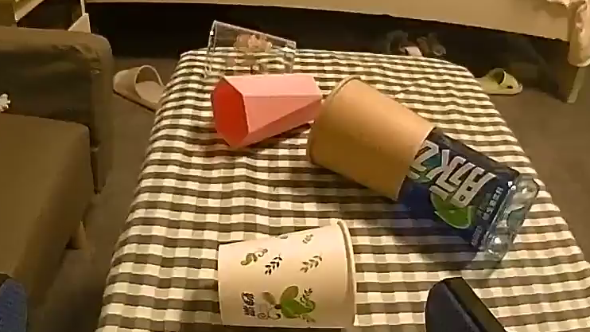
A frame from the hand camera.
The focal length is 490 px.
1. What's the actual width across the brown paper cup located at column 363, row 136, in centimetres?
8.5 centimetres.
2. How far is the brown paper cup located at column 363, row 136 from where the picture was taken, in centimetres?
38.8 centimetres.
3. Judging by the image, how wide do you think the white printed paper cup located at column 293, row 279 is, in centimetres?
5.8 centimetres.
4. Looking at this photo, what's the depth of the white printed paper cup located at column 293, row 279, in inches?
10.9 inches.
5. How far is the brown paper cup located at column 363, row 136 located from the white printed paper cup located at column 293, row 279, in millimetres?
157 millimetres.
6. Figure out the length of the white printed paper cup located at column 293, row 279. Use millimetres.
81 millimetres.
